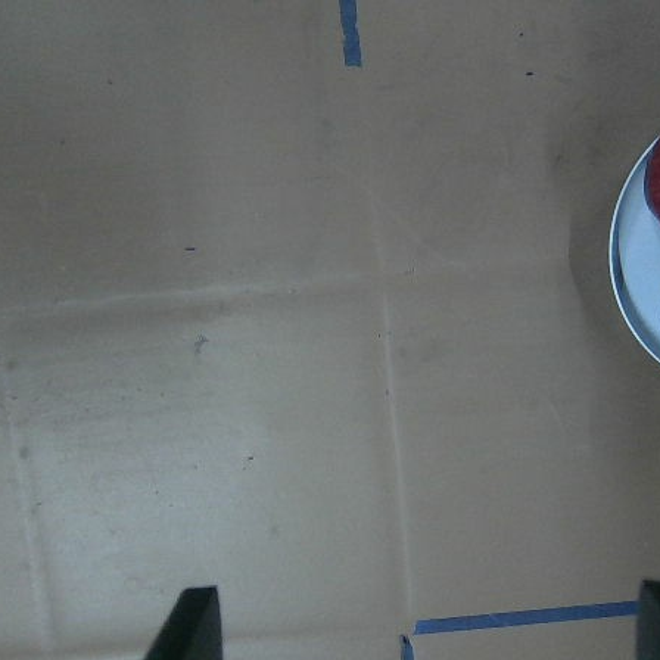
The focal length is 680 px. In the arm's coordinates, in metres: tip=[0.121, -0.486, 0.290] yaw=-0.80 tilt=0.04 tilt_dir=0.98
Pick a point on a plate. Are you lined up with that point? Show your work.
Plate: at (637, 282)
Where the gripper would land: (398, 417)
Gap right in the picture ≈ 0.154 m
Gap up in the picture ≈ 0.086 m
Picture right, in the arm's axes = (cos(yaw), sin(yaw)) = (cos(-0.80), sin(-0.80)) = (0.697, -0.717)
Picture up, in the arm's axes = (-sin(yaw), cos(yaw)) = (0.717, 0.697)
Move = gap right * picture right + gap up * picture up = 0.154 * (0.697, -0.717) + 0.086 * (0.717, 0.697) = (0.169, -0.050) m
Target = tip + move = (0.121, -0.486) + (0.169, -0.050) = (0.290, -0.536) m
Distance to move = sqrt(0.169^2 + (-0.050)^2) = 0.176 m
Lined up (within 0.02 m)? 0.176 >= 0.02, so no
